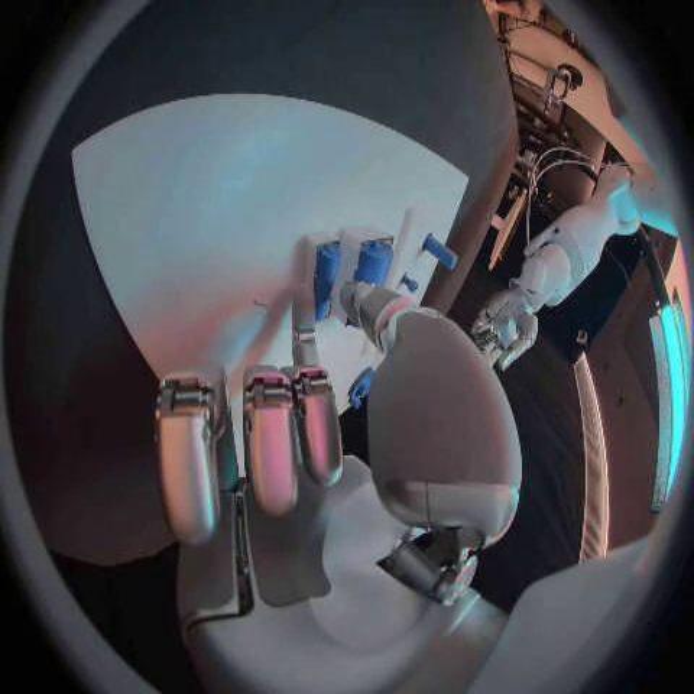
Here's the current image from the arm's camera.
**What's the depth of pixel [265, 336] in this frame? Use millimeters.**
138

**I'd like the distance from the camera to pixel [262, 227]. Use millimeters.**
94

**Please give distance of pixel [373, 230] from pixel [291, 171]. Use millimeters.**
79

**How far does the camera sit from pixel [373, 230]? Use millimeters.**
145

**Would pixel [291, 171] be farther from the viewpoint than pixel [385, 143]?**
no

**Identify the one closer to the camera: pixel [399, 221] or pixel [409, 279].**
pixel [399, 221]

